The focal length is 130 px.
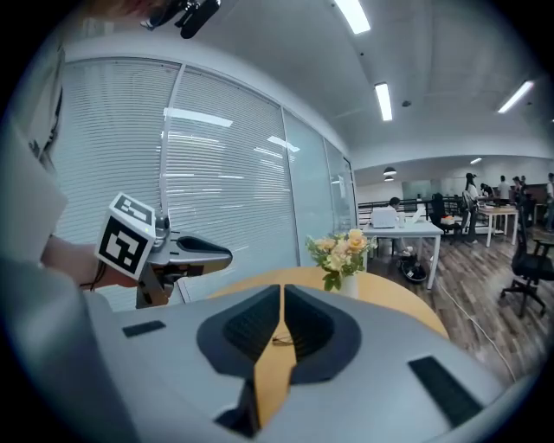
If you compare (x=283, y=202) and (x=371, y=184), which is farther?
(x=371, y=184)

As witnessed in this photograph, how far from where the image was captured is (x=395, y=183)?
466.4 cm

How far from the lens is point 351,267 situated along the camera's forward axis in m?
0.30

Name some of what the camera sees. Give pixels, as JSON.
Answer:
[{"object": "glasses", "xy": [281, 341]}]

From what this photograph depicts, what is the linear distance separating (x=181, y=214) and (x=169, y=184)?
0.589 ft

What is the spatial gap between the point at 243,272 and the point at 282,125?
4.975 ft

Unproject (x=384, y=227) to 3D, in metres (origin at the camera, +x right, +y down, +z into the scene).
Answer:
(1.408, 0.111, 1.520)

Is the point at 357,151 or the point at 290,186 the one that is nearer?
the point at 290,186

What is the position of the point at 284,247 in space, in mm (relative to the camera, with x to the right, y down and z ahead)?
(22, 271, 1243)

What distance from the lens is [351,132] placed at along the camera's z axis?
133.99 inches

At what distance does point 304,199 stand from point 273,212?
1.703 ft

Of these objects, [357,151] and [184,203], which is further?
[357,151]

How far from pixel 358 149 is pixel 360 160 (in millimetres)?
365

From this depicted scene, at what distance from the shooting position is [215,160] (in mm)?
774

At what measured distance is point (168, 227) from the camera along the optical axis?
0.549 feet

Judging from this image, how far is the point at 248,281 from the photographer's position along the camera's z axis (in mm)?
776

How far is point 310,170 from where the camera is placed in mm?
1658

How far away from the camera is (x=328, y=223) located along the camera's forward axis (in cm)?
204.0
